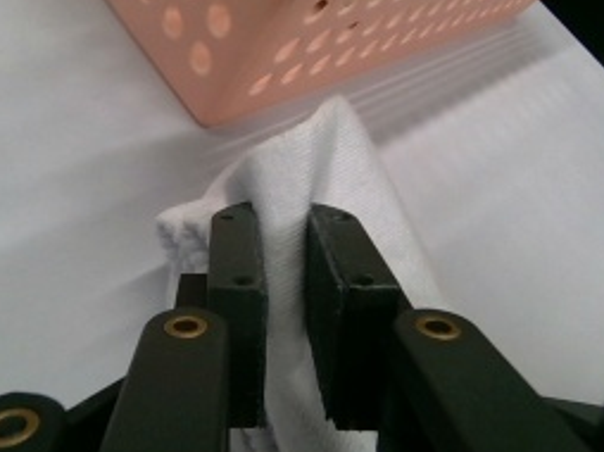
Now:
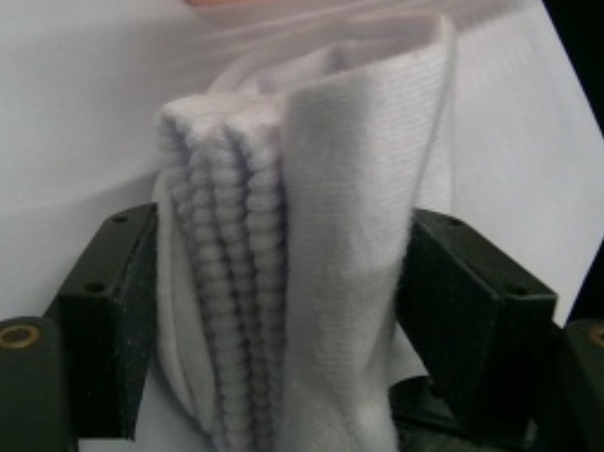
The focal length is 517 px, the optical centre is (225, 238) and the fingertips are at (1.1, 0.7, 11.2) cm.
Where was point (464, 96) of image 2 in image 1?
[494, 149]
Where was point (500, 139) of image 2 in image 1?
[543, 180]
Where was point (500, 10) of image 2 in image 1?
[526, 62]
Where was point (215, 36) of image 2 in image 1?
[226, 147]
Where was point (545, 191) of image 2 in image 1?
out of view
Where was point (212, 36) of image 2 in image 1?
[224, 147]
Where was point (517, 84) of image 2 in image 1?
[557, 125]
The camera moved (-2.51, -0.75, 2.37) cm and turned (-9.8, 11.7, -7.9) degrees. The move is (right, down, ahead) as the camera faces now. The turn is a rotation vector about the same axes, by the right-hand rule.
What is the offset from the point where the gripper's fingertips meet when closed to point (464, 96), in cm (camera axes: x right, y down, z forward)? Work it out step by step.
In image 1: (494, 149)
Lens distortion: small
Corrected for the turn = (494, 149) rotated by (9.8, -11.7, 7.9) degrees = (393, 96)
Parallax in x = 393 - 464 = -71 px
Pixels from centre = 393 - 225 = 168 px
Depth = (focal length × move right - pixels from centre × move ahead) / parallax = (517 × (-2.51) - 168 × 2.37) / (-71) = (-1297.67 - 398.16) / (-71) = -1695.83 / (-71) = 23.9 cm
Right of the camera = (x - centre x) × depth / focal length = (464 - 225) × 23.9 / 517 = 11.0 cm
Down from the camera = (y - centre y) × depth / focal length = (96 - 238) × 23.9 / 517 = -6.6 cm
From the fingertips = (right, down, depth) - fingertips = (11.0, -6.6, 23.9) - (1.1, 0.7, 11.2) = (9.9, -7.3, 12.7) cm
Would closing now pinch that exact spot? no
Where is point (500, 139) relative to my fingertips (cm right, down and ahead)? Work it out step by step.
In image 1: (543, 180)
Lens distortion: small
Corrected for the turn = (543, 180) rotated by (9.8, -11.7, 7.9) degrees = (428, 133)
Parallax in x = 428 - 500 = -72 px
Pixels from centre = 428 - 225 = 203 px
Depth = (focal length × move right - pixels from centre × move ahead) / parallax = (517 × (-2.51) - 203 × 2.37) / (-72) = (-1297.67 - 481.11) / (-72) = -1778.78 / (-72) = 24.7 cm
Right of the camera = (x - centre x) × depth / focal length = (500 - 225) × 24.7 / 517 = 13.1 cm
Down from the camera = (y - centre y) × depth / focal length = (139 - 238) × 24.7 / 517 = -4.7 cm
From the fingertips = (right, down, depth) - fingertips = (13.1, -4.7, 24.7) - (1.1, 0.7, 11.2) = (12.0, -5.4, 13.5) cm
Would closing now pinch that exact spot? no
